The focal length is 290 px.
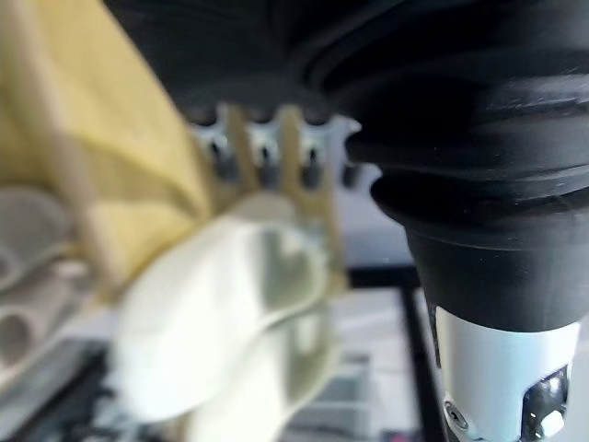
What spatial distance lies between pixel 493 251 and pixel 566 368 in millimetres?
58

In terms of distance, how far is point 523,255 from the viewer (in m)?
0.08

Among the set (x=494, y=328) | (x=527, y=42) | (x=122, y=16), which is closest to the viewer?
(x=527, y=42)

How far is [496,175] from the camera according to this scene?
6.5cm

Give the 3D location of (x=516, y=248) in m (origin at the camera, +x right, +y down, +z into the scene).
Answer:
(0.054, 0.003, 0.073)

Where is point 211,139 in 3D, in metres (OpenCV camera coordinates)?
(-0.041, -0.045, 0.132)

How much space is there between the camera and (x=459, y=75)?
0.187 ft

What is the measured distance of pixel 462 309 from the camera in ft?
0.33

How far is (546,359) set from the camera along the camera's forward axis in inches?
3.77

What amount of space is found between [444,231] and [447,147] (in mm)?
24

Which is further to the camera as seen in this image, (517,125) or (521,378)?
(521,378)

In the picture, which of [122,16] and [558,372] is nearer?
[122,16]

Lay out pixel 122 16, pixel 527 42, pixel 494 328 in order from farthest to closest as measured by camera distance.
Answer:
pixel 494 328, pixel 122 16, pixel 527 42

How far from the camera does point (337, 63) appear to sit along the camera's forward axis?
68 millimetres

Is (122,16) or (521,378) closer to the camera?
(122,16)

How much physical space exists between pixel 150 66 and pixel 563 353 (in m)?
0.16

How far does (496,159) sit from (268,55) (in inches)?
2.33

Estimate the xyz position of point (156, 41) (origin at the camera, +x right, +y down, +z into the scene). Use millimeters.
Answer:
(-38, -51, 76)

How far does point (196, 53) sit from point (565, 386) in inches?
6.27

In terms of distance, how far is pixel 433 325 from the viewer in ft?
0.39

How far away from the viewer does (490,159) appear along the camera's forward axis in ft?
0.20

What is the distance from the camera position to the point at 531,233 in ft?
0.23

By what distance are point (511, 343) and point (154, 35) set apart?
0.14 m
